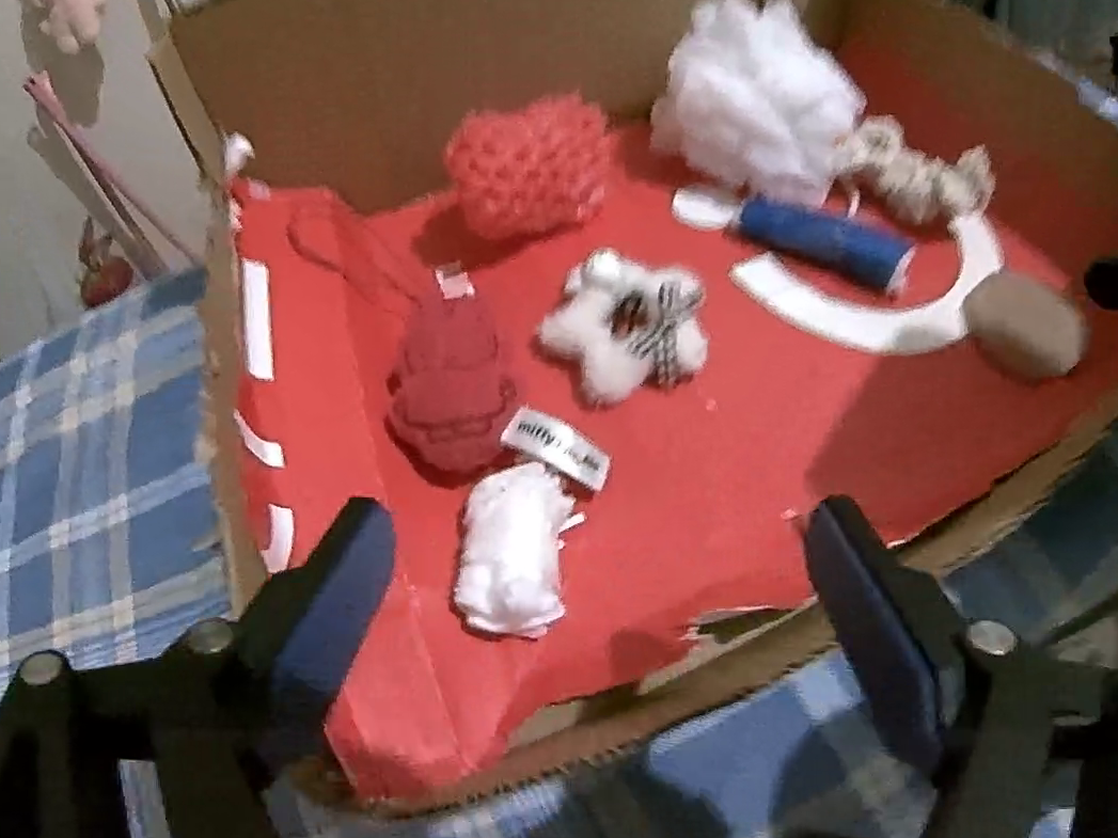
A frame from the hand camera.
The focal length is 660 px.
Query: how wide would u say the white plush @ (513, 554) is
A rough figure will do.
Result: That'd be about 3cm.
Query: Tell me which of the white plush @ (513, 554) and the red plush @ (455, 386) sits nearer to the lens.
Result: It's the white plush.
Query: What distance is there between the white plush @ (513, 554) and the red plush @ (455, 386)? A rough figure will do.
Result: My estimate is 6cm.
